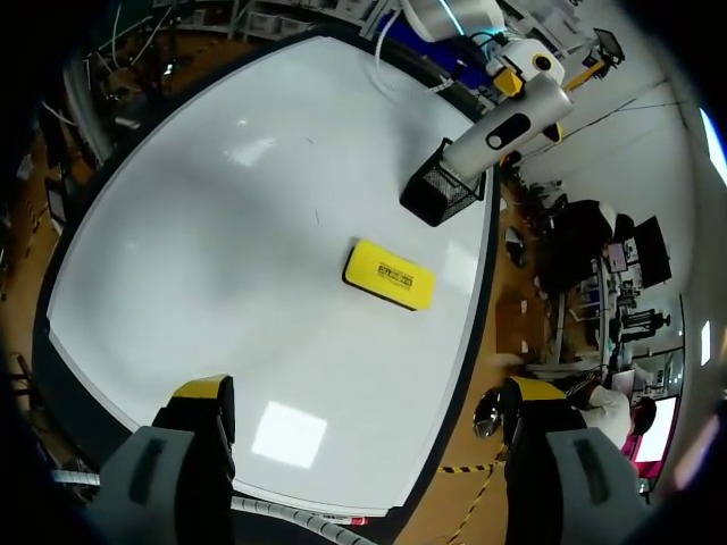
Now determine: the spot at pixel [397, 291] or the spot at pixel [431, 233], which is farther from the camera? That would be the spot at pixel [431, 233].
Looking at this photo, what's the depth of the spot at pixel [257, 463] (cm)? I'd estimate 18.3 centimetres.
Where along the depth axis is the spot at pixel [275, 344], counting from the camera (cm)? Around 22.9 centimetres.
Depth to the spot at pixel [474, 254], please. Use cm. 38.2 centimetres or so.
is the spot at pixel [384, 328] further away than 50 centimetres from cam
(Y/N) N
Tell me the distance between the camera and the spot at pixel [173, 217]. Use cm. 20.3 centimetres from the camera.
